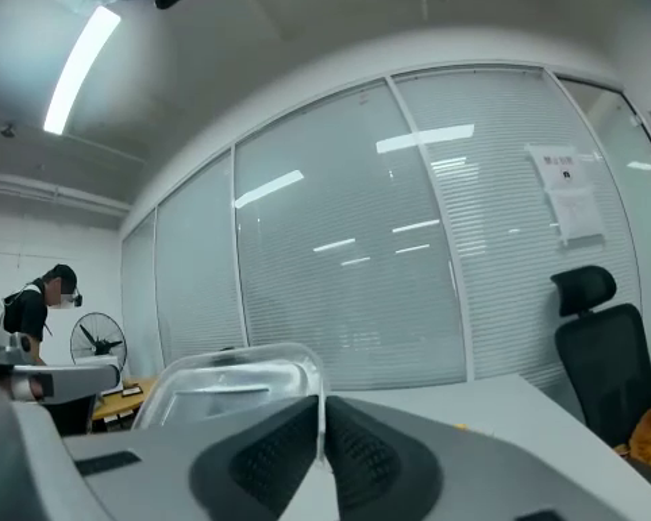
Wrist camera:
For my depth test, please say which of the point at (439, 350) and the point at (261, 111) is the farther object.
The point at (261, 111)
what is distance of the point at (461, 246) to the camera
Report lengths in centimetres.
About 75.4 centimeters
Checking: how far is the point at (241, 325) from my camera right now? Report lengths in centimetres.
About 107.5 centimeters
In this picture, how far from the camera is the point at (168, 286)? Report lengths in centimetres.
About 142.8 centimeters
